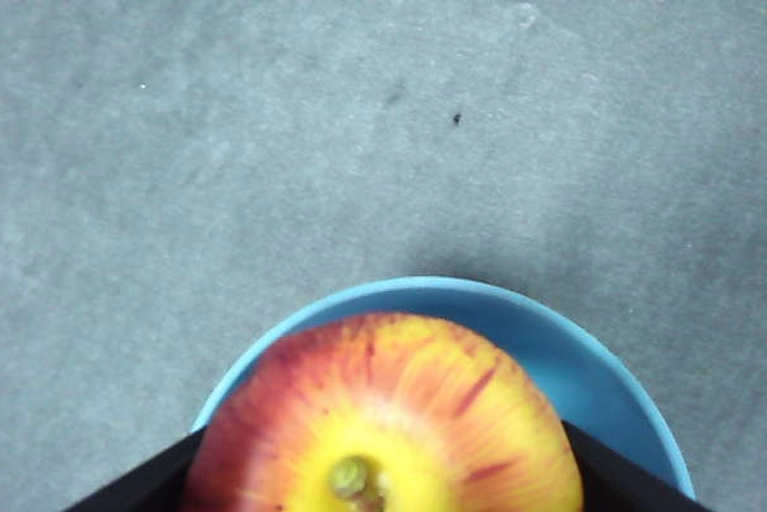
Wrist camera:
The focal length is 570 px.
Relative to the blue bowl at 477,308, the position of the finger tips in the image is lower.
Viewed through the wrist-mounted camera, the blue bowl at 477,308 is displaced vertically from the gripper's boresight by 18 mm up.
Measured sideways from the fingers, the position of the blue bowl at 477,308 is 23 mm right.
